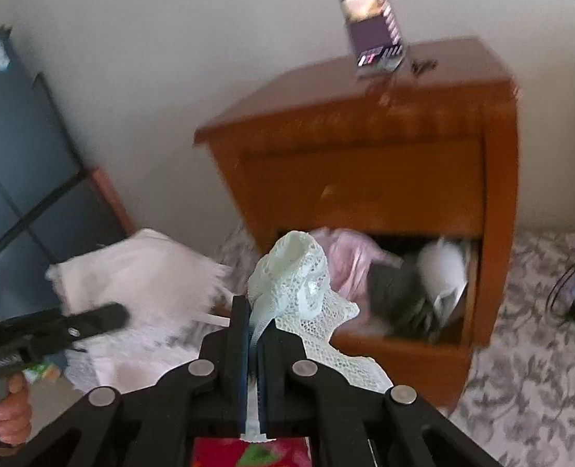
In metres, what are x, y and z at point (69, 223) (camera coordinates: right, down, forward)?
(-1.106, -0.044, 1.365)

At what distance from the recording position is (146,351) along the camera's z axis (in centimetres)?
21.9

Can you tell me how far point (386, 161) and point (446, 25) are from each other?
41.6cm

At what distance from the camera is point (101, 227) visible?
5.027 ft

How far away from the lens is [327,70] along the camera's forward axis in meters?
0.570

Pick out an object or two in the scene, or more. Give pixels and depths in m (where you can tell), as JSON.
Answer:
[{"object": "brown wooden nightstand", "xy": [375, 166], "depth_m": 0.414}, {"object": "phone", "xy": [371, 21], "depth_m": 0.385}, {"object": "grey flowered floor covering", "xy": [552, 373]}, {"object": "open bottom drawer", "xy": [387, 322], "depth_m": 0.433}]

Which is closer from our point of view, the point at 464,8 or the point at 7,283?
the point at 464,8

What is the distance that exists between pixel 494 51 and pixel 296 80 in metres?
0.446

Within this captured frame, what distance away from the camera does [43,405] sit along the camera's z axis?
4.047 feet

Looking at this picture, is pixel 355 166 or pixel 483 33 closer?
pixel 355 166

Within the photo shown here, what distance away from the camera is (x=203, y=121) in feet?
3.317

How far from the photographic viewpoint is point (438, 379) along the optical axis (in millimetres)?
325

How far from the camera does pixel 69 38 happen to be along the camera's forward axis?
0.957 metres

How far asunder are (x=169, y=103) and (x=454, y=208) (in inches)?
38.93

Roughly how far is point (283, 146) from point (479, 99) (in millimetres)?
282

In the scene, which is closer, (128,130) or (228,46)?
(228,46)

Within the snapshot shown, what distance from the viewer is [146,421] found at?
6.3 centimetres

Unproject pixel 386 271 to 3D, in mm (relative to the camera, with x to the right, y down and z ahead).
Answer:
(145, 55, 451)
